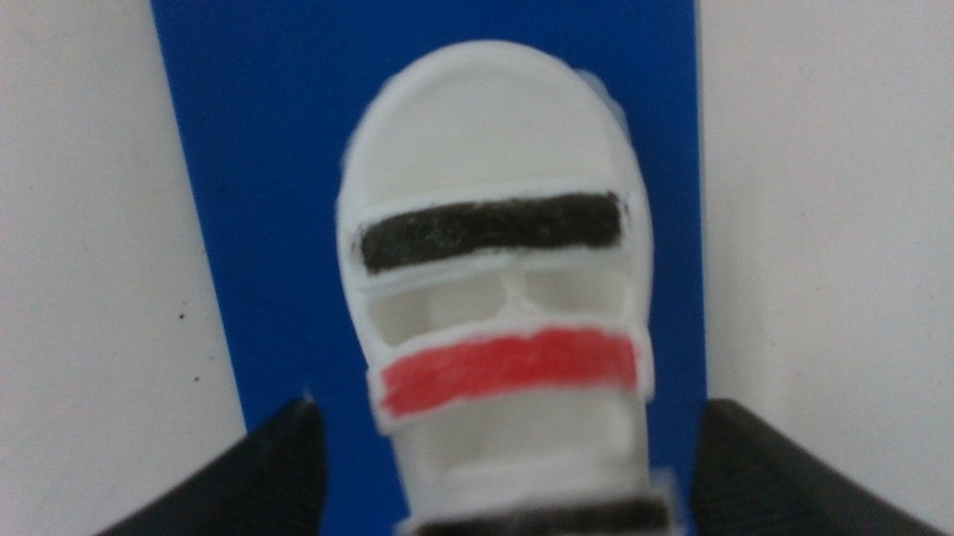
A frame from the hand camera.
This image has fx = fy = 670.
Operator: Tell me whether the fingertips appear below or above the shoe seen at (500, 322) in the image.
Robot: Below
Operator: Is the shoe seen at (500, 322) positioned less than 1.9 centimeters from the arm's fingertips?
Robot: No
